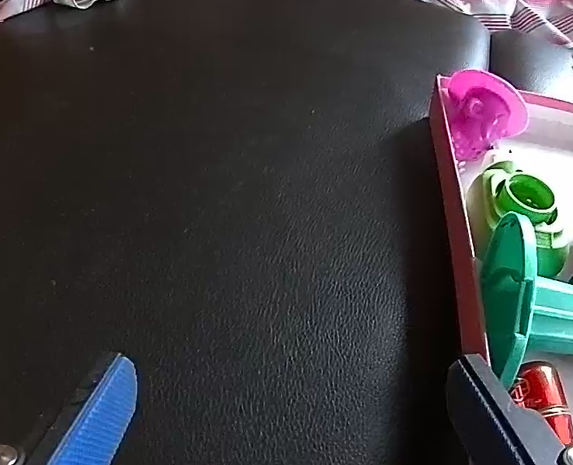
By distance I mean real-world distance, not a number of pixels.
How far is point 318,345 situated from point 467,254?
7.5cm

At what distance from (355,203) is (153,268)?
0.369ft

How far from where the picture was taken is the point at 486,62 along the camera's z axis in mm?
390

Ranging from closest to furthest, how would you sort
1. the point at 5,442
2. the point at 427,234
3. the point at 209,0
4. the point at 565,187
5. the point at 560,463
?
the point at 560,463 < the point at 5,442 < the point at 427,234 < the point at 565,187 < the point at 209,0

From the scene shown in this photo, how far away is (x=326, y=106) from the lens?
1.046 feet

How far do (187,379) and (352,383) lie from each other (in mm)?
68

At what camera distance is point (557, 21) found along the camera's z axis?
0.565m

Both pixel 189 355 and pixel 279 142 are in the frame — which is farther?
pixel 279 142

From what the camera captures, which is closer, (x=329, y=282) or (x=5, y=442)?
(x=5, y=442)

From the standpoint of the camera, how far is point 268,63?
0.358m

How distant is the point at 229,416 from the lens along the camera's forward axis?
0.179 meters

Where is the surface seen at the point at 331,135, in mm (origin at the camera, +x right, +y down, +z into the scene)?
(28, -61, 297)

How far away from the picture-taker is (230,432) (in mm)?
174

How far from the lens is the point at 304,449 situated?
17.1 cm

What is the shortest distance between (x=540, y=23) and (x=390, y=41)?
0.323 m

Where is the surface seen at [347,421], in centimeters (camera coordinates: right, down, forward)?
(2.4, 7.5, 17.9)

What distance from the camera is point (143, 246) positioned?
235 millimetres

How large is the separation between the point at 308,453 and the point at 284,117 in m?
0.212

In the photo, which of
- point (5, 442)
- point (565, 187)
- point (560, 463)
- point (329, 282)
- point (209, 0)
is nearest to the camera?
point (560, 463)

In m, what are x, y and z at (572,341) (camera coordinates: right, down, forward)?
(0.115, 0.044, 0.164)

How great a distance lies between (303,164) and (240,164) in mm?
37

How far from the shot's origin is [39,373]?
185mm
